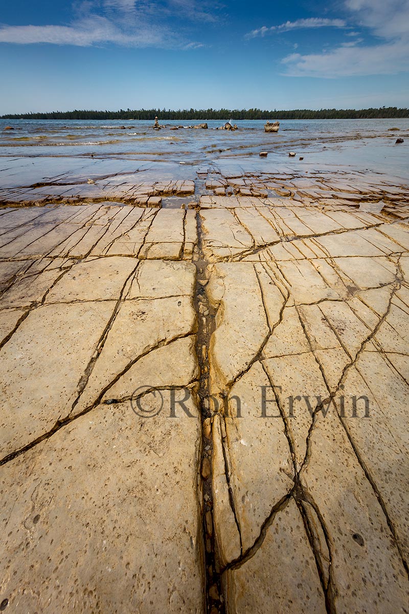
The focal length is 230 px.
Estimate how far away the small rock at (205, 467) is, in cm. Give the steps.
Opposite edges: (206, 457), (205, 479)
Actual size: about 11.5 cm
Size in pixels = sqrt((206 - 205)^2 + (479 - 457)^2) = 22 px
Depth = focal length * actual size / size in pixels = 230 * 11.5 / 22 = 120.2 cm
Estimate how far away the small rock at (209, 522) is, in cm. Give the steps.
Opposite edges: (208, 511), (210, 536)
Actual size: about 11.7 cm
Size in pixels = sqrt((210 - 208)^2 + (536 - 511)^2) = 25 px
Depth = focal length * actual size / size in pixels = 230 * 11.7 / 25 = 107.6 cm
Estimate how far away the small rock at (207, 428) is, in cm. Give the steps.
Opposite edges: (208, 417), (207, 438)
Actual size: about 12.9 cm
Size in pixels = sqrt((208 - 207)^2 + (438 - 417)^2) = 21 px
Depth = focal length * actual size / size in pixels = 230 * 12.9 / 21 = 141.3 cm
